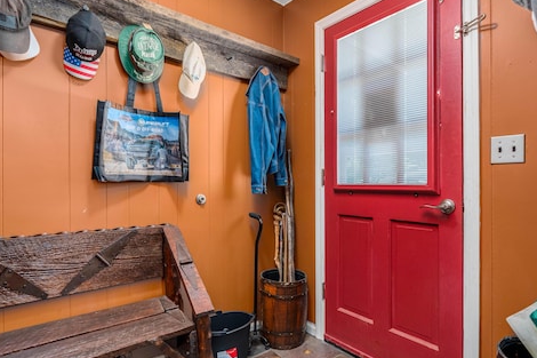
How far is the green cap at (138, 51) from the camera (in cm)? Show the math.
Opposite edges: (143, 25), (143, 84)
Real size ≈ 32.5 cm
Size in pixels = 84 − 25 = 59 px
Focal length ≈ 300 px
Depth = focal length × real size / size in pixels = 300 × 32.5 / 59 = 165.3 cm
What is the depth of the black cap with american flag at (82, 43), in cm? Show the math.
Opposite edges: (86, 5), (80, 79)
Real size ≈ 36.6 cm
Size in pixels = √((86 − 80)² + (79 − 5)²) = 74 px
Depth = focal length × real size / size in pixels = 300 × 36.6 / 74 = 148.4 cm
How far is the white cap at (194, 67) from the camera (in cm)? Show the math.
Opposite edges: (198, 44), (188, 99)
Real size ≈ 33.9 cm
Size in pixels = √((198 − 188)² + (99 − 44)²) = 56 px
Depth = focal length × real size / size in pixels = 300 × 33.9 / 56 = 181.6 cm
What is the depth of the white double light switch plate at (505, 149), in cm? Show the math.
Opposite edges: (490, 149), (525, 148)
Real size ≈ 15.8 cm
Size in pixels = √((525 − 490)² + (149 − 148)²) = 35 px
Depth = focal length × real size / size in pixels = 300 × 15.8 / 35 = 135.4 cm
